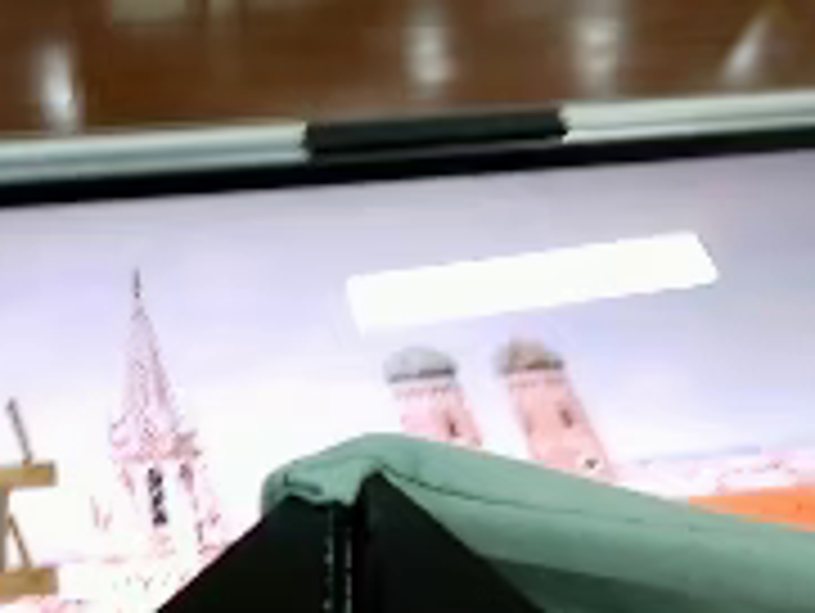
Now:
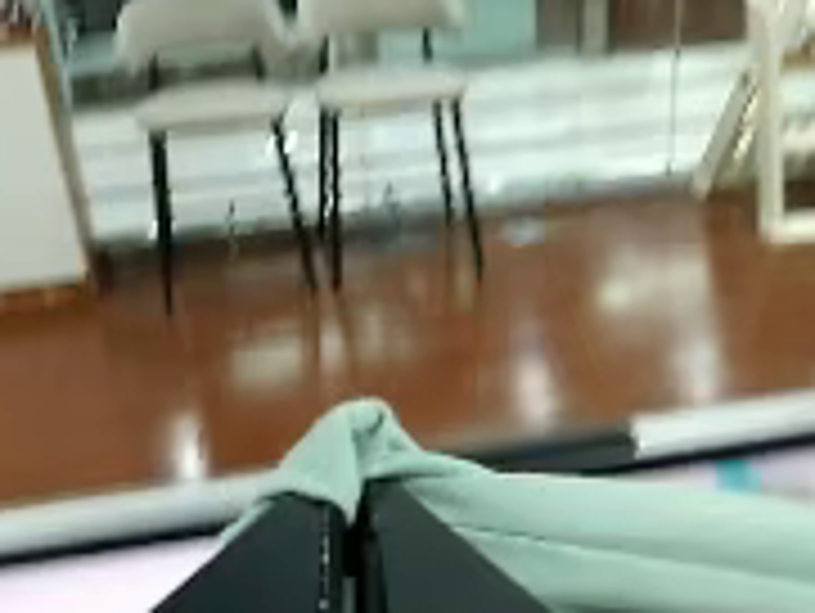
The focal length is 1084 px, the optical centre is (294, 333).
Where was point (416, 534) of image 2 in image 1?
on the gripper
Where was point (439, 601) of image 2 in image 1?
on the gripper
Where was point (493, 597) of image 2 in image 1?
on the gripper
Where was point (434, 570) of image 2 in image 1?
on the gripper
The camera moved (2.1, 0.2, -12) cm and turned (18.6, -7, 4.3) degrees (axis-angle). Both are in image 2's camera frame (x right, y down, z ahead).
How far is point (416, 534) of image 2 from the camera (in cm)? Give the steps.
Match in image 1: it moves with the camera, so can't triangulate
Estimated depth ≈ 14.1 cm
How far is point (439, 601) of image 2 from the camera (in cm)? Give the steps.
Match in image 1: it moves with the camera, so can't triangulate
Estimated depth ≈ 12.9 cm
